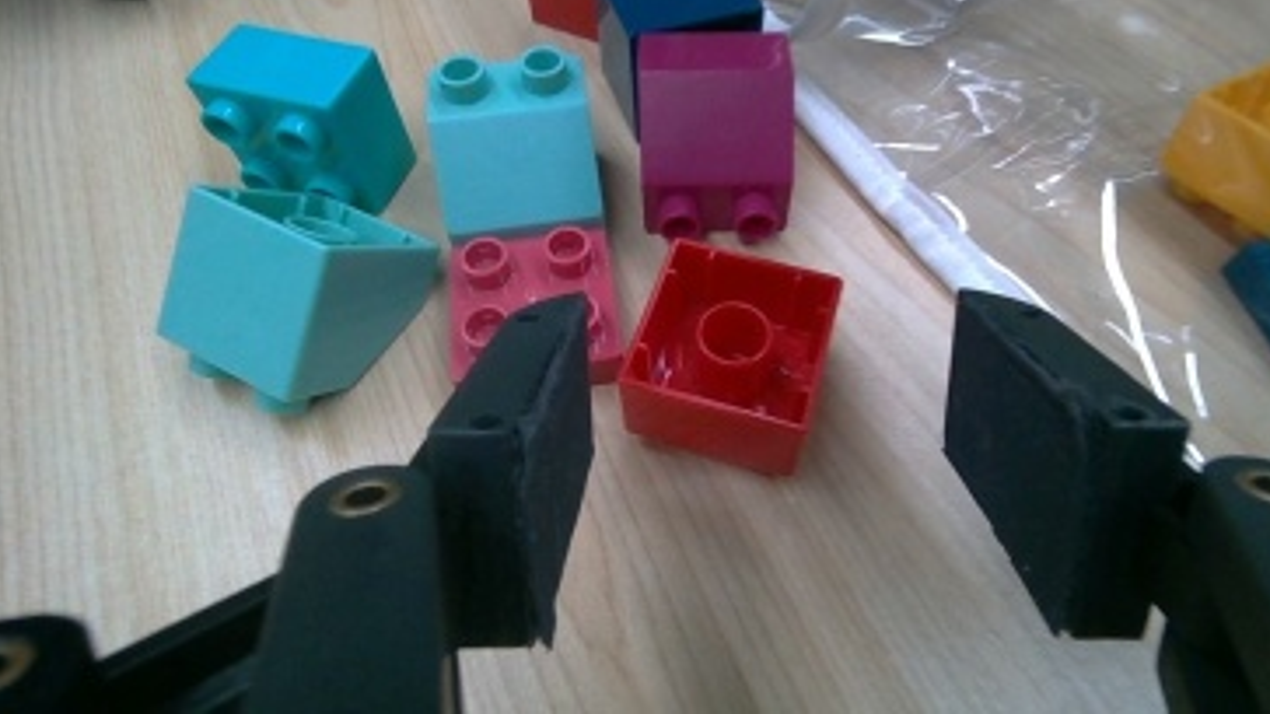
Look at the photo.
- Suppose the pink block at <505, 271> and the red block at <729, 351> swapped spots. In the image, which side of the pink block at <505, 271> would the red block at <729, 351> then be on: left or right?
= left
- Seen from the camera, is the motion left or right when the hand shifts sideways from where the pink block at <505, 271> is to where the red block at <729, 351> is?
= right
